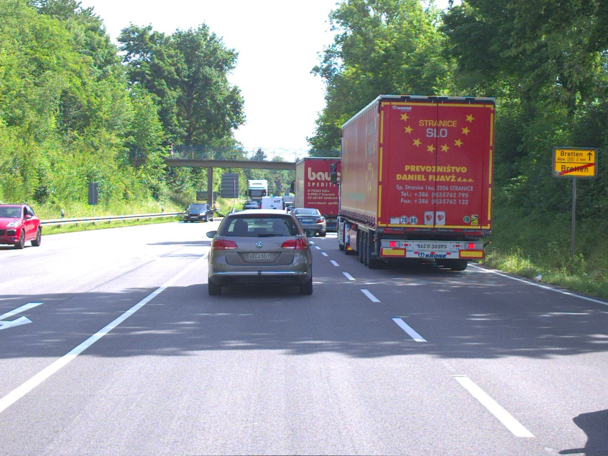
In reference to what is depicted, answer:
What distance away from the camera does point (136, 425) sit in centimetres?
919

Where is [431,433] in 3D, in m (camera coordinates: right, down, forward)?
(0.87, 1.39, 8.89)

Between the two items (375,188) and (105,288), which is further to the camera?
(375,188)

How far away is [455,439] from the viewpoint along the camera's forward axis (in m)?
8.74

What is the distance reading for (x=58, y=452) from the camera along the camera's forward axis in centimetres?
814

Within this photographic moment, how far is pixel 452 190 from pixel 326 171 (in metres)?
40.1

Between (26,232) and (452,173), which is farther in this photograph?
(26,232)

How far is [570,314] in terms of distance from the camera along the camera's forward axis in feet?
61.2

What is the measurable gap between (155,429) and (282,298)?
12403mm

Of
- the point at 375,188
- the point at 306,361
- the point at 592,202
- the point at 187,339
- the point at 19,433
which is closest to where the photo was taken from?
the point at 19,433

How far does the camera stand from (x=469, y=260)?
30.8 m

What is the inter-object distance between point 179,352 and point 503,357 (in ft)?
11.1

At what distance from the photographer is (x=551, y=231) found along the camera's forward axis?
43.4m

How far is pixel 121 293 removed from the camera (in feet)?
74.5

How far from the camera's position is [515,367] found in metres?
12.6

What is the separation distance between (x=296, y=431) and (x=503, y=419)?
1.57 meters

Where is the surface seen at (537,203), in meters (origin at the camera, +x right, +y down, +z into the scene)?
(9.02, -0.95, 50.40)

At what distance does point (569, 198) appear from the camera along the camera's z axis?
147 feet

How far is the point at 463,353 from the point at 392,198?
1482 centimetres

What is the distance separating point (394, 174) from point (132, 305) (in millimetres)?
9736

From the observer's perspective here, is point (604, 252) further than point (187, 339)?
Yes

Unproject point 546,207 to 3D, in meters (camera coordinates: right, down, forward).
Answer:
(9.12, -0.77, 49.07)

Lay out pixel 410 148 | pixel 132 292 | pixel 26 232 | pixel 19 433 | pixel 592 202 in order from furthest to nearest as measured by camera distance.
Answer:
pixel 26 232 → pixel 592 202 → pixel 410 148 → pixel 132 292 → pixel 19 433
